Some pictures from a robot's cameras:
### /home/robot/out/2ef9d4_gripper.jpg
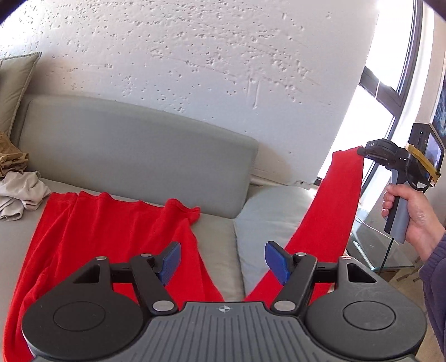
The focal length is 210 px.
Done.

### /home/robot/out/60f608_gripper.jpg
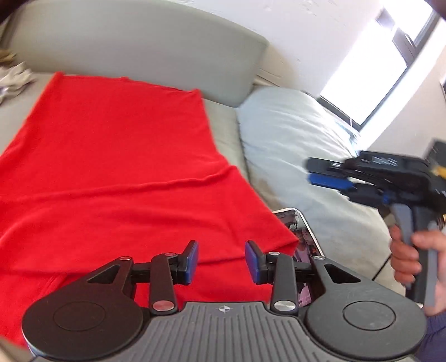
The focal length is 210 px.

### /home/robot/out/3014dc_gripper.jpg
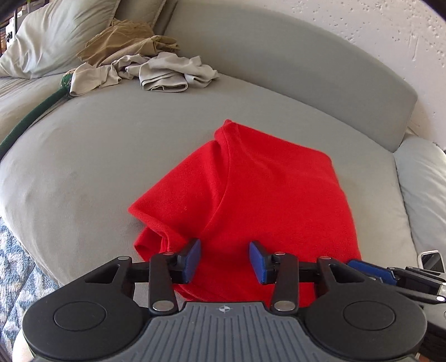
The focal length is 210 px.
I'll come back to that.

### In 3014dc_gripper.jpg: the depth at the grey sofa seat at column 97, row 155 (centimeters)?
21.3cm

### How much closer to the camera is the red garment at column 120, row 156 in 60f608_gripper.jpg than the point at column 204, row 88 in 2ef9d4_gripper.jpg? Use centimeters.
36.1cm

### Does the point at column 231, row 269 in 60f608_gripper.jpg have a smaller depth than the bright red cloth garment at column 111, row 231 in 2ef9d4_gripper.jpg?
Yes

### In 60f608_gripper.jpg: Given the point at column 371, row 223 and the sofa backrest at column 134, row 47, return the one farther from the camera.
The sofa backrest at column 134, row 47

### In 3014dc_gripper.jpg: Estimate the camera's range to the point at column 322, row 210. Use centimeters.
18.4cm

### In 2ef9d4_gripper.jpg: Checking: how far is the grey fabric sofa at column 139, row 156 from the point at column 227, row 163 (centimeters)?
25.6cm

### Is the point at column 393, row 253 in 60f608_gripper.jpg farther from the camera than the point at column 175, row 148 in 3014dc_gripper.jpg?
No

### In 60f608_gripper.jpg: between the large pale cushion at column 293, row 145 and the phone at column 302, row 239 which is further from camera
The large pale cushion

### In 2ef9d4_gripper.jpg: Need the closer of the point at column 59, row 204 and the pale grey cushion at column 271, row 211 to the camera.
The point at column 59, row 204

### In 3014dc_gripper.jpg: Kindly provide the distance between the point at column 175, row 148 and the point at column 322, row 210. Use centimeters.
19.0cm

